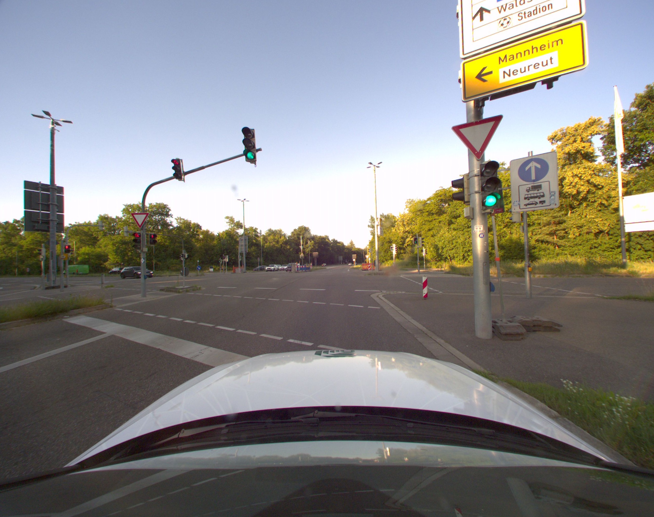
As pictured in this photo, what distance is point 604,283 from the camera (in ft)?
36.6

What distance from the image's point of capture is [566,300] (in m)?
7.73

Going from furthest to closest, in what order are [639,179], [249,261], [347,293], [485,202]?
[249,261]
[639,179]
[347,293]
[485,202]

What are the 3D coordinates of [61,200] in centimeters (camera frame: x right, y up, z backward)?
(-2401, 494, -2174)

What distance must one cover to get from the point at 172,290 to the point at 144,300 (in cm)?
293

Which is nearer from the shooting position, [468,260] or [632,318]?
[632,318]

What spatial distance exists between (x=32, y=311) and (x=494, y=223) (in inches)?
461

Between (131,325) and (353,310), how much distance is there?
5.79 meters

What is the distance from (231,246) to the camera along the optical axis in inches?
2560

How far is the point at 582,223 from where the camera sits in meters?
31.7

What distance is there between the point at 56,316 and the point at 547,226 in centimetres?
4822

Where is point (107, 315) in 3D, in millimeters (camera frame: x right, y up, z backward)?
(-6706, -1736, -7332)

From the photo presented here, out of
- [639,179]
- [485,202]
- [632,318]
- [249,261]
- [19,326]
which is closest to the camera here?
[485,202]

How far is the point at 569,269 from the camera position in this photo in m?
14.7

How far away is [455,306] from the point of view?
737 centimetres

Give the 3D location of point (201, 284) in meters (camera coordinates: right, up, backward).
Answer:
(-9.93, -2.05, -18.73)

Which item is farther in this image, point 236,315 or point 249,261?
point 249,261

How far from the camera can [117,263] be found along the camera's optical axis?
202 ft

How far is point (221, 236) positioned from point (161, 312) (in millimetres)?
72687

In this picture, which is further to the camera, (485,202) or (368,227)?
(368,227)

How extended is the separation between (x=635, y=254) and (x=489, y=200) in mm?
39500

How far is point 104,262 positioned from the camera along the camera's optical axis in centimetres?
7067

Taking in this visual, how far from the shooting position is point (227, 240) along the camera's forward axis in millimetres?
65715
